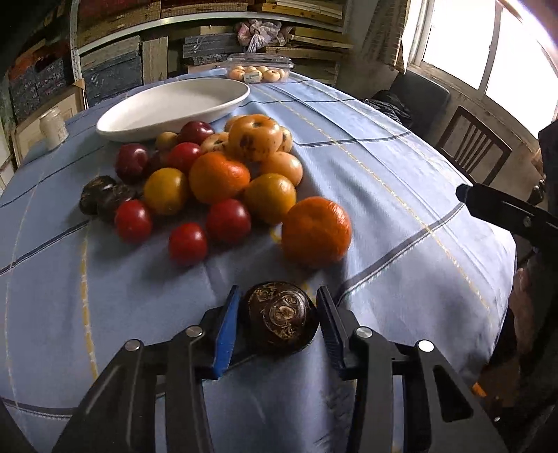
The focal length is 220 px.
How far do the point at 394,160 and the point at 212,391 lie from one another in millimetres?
313

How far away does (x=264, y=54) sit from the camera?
0.424 m

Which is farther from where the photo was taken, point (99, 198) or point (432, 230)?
point (432, 230)

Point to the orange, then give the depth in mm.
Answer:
(315, 232), 112 mm

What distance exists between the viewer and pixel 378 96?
1043 mm

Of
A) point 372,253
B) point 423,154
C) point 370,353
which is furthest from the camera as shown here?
point 423,154

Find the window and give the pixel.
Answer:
(495, 52)

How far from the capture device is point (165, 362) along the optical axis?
60 millimetres

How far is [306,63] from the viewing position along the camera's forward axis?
45.16 inches

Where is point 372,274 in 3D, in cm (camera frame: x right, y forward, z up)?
(6.5, 13.9, -2.6)

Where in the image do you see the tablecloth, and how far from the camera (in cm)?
(366, 174), 21.7 cm

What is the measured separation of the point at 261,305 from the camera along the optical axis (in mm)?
96

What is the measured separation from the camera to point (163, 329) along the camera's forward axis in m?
0.101

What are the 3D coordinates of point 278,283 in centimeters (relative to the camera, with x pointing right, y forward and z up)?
(-0.1, 10.7, -2.3)

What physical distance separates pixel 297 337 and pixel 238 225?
7.3 cm

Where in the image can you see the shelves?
(195, 18)

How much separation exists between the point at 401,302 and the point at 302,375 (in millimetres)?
82

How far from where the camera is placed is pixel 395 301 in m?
0.126

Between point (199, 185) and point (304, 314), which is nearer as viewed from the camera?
point (304, 314)

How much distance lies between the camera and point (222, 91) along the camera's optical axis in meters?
0.312

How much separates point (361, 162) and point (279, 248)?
0.162 m
